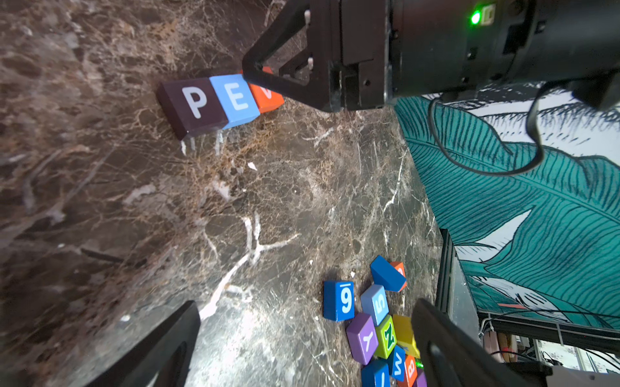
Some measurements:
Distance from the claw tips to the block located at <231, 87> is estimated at 14 centimeters.
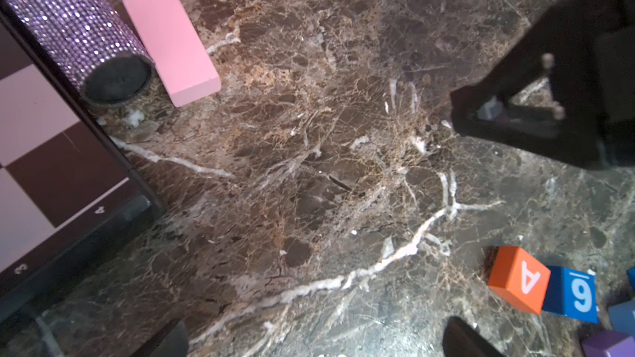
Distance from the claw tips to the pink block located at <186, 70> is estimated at 14 centimeters.
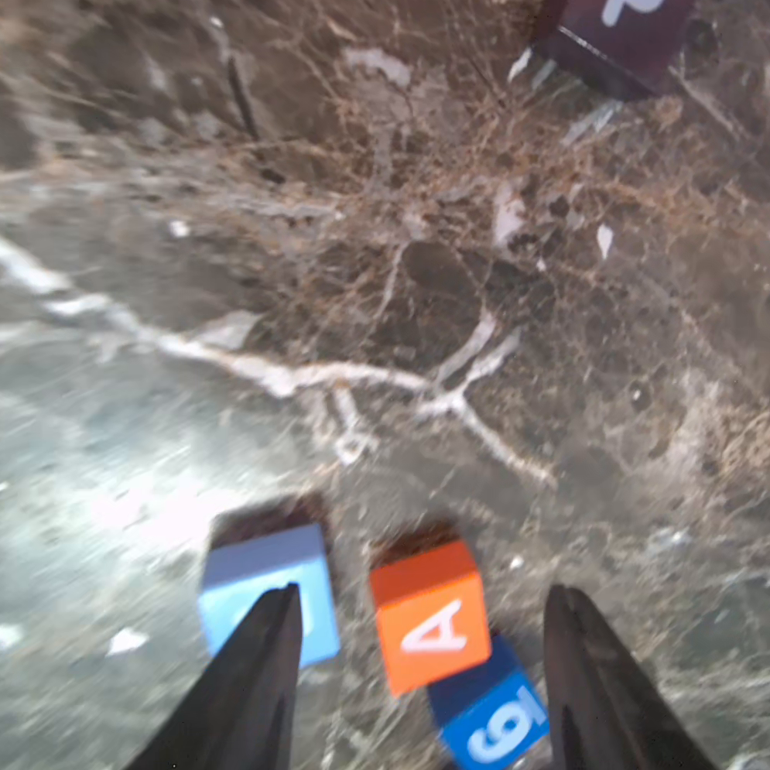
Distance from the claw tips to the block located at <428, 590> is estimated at 5 centimeters.
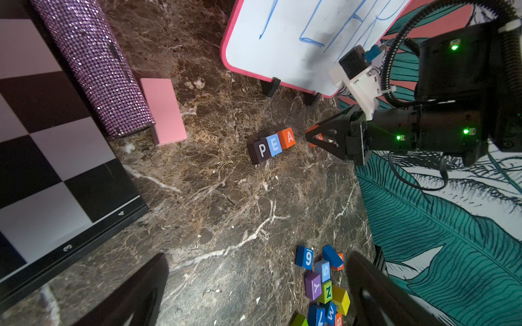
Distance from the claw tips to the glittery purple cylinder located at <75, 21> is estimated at 19 centimeters.
